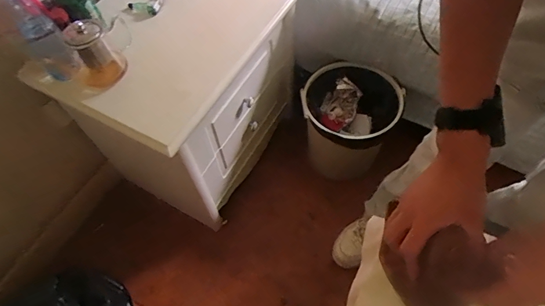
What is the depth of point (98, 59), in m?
0.66
